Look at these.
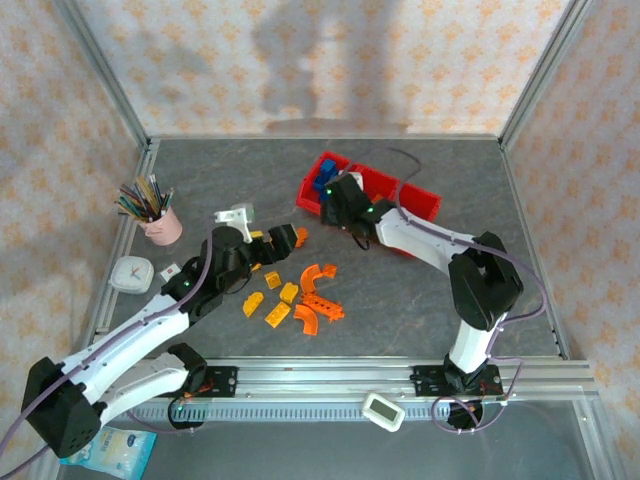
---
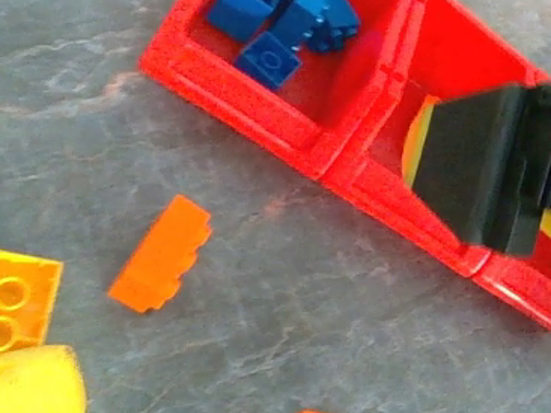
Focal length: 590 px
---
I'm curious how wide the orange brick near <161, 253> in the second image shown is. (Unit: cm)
2.5 centimeters
